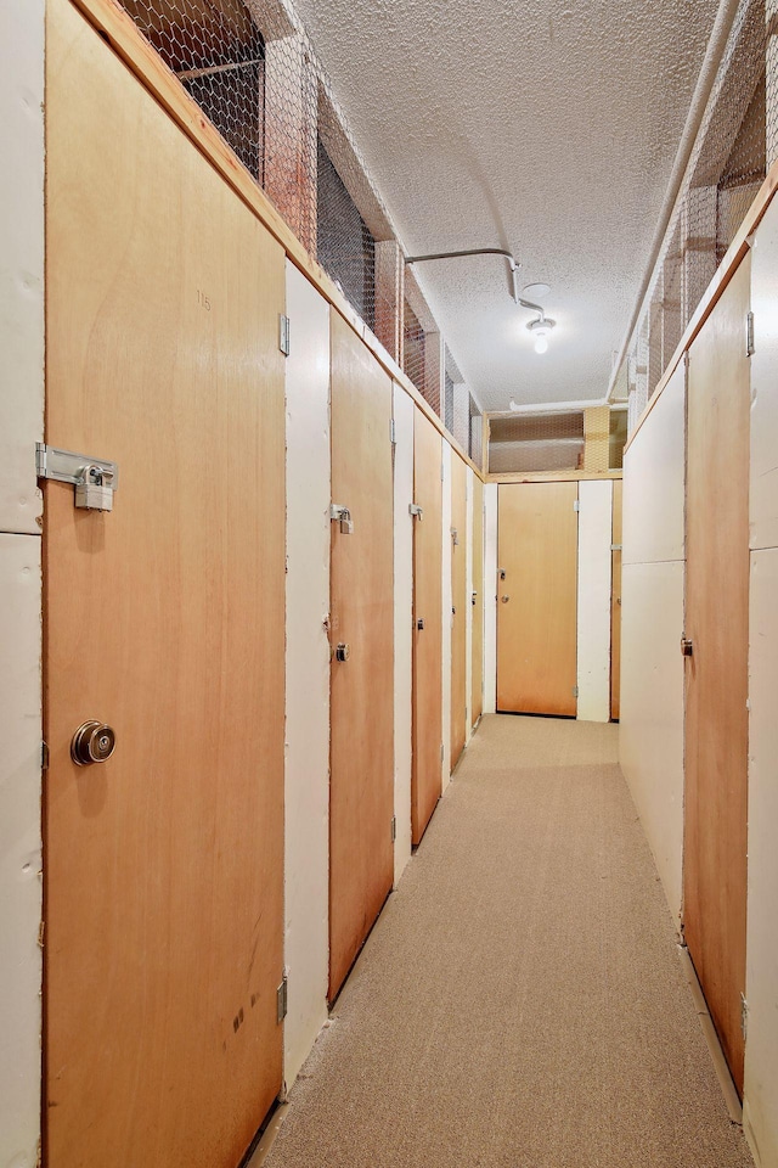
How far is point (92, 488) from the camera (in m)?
0.772
